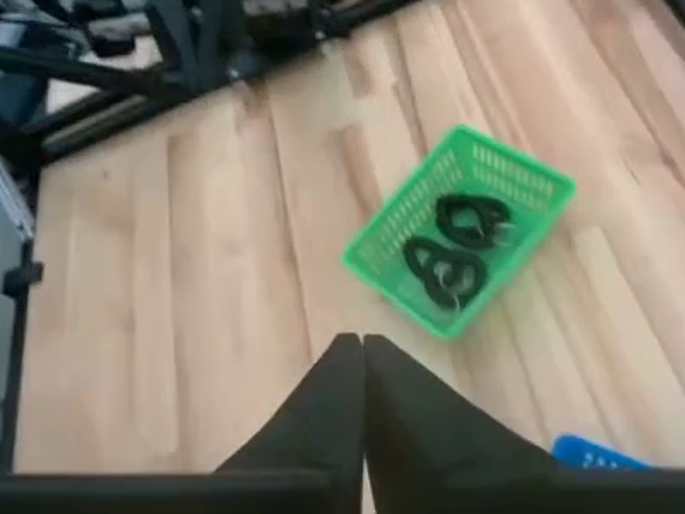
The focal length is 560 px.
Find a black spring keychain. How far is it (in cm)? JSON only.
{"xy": [449, 269], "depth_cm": 46.3}
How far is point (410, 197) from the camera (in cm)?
46.3
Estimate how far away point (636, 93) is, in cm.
47.4
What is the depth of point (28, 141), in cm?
71.5
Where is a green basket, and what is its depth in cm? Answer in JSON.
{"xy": [473, 167], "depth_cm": 47.8}
